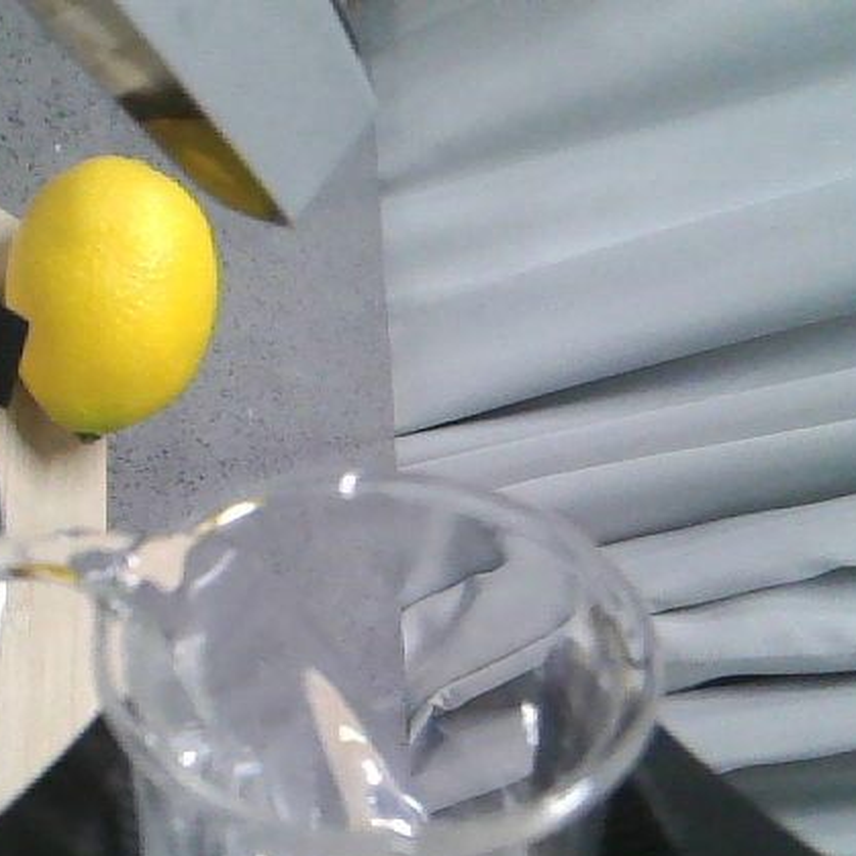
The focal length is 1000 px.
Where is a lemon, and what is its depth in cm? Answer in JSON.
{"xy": [113, 276], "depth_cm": 28.7}
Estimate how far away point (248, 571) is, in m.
0.134
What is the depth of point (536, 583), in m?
0.182
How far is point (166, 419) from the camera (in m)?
0.427
